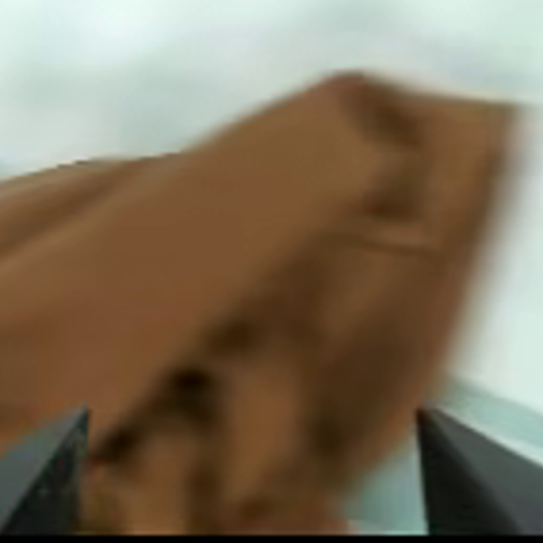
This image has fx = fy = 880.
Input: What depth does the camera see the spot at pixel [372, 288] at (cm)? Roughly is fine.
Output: 37 centimetres
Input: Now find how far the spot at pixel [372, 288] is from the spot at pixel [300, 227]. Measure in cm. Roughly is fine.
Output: 4 centimetres
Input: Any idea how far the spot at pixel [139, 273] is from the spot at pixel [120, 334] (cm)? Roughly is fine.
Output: 3 centimetres
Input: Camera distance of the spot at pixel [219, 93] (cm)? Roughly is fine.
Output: 43 centimetres
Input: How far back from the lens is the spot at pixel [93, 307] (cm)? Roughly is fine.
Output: 35 centimetres
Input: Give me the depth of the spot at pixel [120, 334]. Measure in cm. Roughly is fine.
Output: 36 centimetres
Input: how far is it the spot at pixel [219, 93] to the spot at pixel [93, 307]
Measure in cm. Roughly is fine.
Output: 13 centimetres
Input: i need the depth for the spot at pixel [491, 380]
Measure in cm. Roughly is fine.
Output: 37 centimetres
